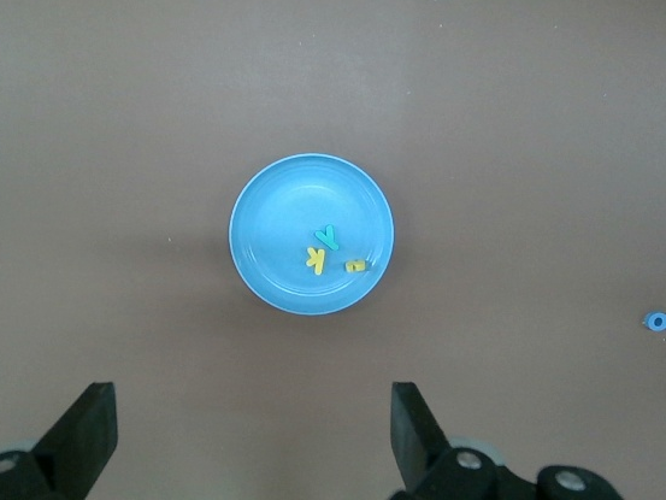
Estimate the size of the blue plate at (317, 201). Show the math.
True size ≈ 19.8 cm
Opposite edges: (254, 291), (369, 176)
Size in the image = √((369 − 254)² + (291 − 176)²) = 163 px
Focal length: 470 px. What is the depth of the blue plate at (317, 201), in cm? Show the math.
Distance = focal length × true size / size in the image = 470 × 19.8 / 163 = 57.1 cm
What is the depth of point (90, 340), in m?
0.61
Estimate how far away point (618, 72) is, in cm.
54.9
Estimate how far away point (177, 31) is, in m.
0.56
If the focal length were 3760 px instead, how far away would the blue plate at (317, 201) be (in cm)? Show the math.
Distance = focal length × true size / size in the image = 3760 × 19.8 / 163 = 456.7 cm
